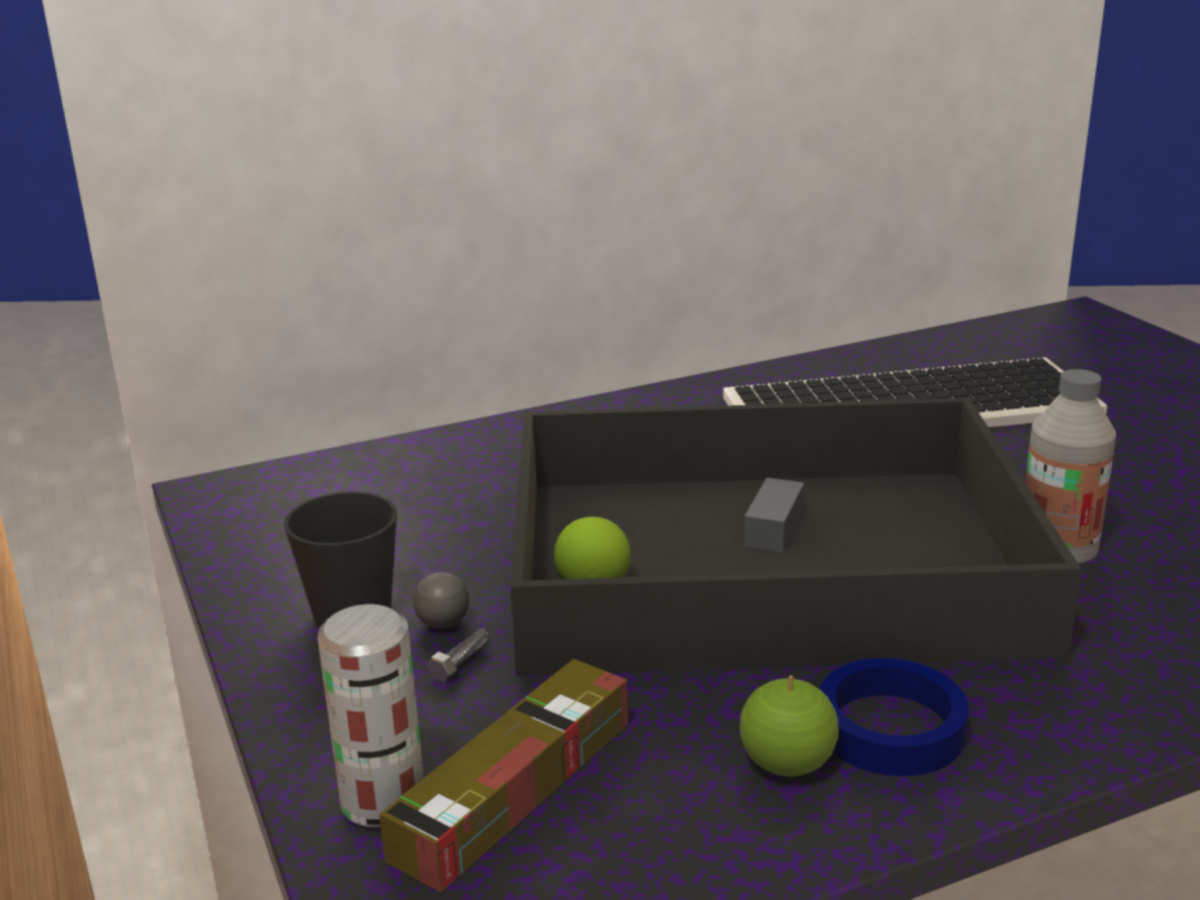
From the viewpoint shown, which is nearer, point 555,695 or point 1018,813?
point 1018,813

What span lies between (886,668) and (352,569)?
390mm

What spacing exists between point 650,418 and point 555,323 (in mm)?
263

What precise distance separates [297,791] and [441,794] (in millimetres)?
120

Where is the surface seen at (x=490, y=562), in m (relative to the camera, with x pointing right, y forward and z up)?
(-0.091, 1.133, -0.093)

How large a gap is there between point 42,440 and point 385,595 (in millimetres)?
2777

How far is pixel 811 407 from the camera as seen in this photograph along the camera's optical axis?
121.9 centimetres

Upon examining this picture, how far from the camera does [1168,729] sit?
2.991ft

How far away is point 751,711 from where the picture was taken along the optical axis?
34.05 inches

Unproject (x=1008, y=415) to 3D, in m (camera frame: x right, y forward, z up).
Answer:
(0.401, 1.340, 0.034)

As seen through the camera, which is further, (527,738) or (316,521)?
(316,521)

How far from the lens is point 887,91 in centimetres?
149.9

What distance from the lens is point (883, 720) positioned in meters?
0.93

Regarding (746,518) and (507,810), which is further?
(746,518)

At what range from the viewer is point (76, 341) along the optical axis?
13.618 feet

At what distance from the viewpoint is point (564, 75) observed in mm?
1339

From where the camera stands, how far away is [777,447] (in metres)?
1.24

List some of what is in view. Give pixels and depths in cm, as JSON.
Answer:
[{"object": "box", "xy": [502, 774], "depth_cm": 82.8}, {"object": "bolt", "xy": [456, 656], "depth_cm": 98.7}]
